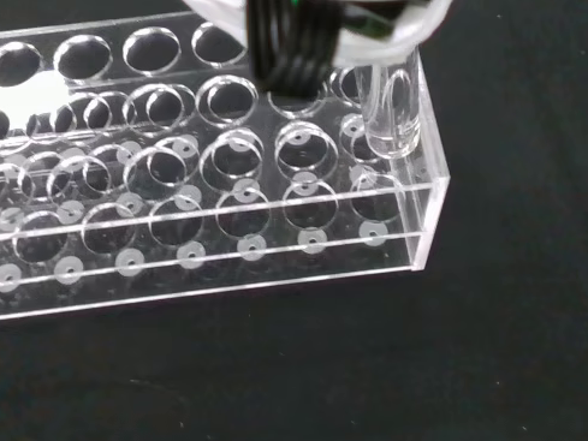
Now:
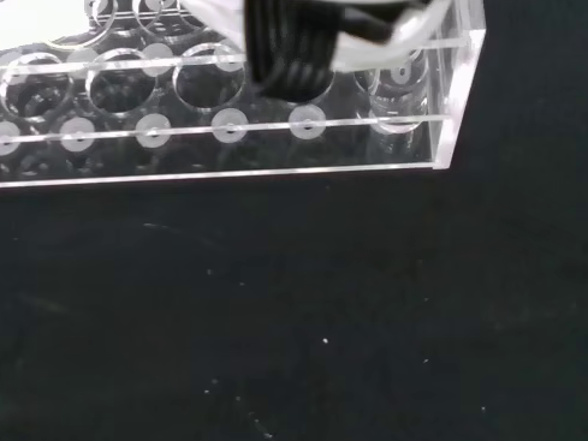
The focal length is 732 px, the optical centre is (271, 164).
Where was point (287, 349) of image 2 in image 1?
out of view
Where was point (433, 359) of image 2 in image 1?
out of view
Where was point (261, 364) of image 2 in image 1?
out of view
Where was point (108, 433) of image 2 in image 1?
out of view
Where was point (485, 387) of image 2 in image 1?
out of view
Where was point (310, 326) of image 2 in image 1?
out of view
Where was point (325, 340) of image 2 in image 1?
out of view
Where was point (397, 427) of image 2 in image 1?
out of view
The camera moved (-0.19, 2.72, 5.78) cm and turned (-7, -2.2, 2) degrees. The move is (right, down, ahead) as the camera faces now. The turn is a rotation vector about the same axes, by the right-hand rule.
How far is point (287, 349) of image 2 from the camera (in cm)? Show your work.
In image 1: out of view, so can't triangulate
Depth by eye ≈ 19.9 cm
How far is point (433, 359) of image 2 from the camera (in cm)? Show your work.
In image 1: out of view, so can't triangulate
Depth by eye ≈ 19.4 cm
